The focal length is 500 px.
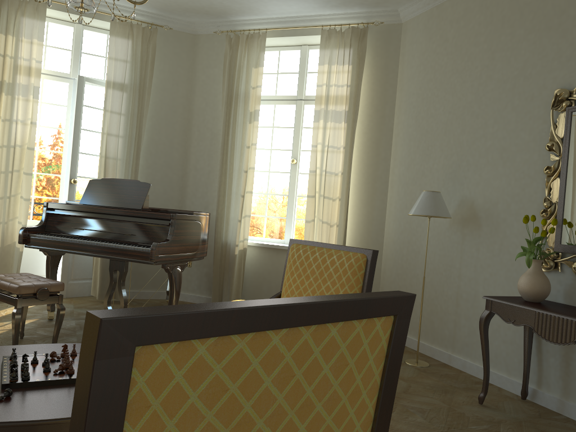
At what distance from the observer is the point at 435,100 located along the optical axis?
5.00 metres

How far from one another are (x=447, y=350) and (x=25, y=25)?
564 cm

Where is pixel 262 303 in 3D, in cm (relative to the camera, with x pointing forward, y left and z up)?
(77, 4, -14)

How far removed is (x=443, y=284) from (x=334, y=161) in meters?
1.83

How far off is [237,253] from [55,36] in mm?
3511

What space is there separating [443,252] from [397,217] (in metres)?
0.82

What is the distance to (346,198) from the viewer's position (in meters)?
5.65

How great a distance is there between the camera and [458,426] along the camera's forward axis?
313 cm

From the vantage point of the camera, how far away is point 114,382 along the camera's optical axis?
0.62 m

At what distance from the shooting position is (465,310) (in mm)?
4417

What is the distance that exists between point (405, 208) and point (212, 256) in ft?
8.30

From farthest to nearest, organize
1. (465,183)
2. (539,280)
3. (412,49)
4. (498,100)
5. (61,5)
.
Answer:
(61,5) → (412,49) → (465,183) → (498,100) → (539,280)

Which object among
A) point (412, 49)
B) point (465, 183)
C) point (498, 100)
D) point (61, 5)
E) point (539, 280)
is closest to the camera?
point (539, 280)

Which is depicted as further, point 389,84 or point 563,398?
point 389,84

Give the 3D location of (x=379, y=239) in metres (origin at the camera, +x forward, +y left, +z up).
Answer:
(5.63, -1.03, -0.27)

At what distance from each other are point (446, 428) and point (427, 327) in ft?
5.99

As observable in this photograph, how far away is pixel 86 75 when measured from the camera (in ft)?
20.8

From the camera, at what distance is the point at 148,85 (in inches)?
243

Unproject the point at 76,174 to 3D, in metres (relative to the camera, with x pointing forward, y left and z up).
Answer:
(6.05, 2.56, 0.51)

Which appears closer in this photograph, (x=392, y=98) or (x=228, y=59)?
(x=392, y=98)

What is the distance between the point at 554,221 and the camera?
3.36 metres

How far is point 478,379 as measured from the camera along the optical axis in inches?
163

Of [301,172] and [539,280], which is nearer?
[539,280]
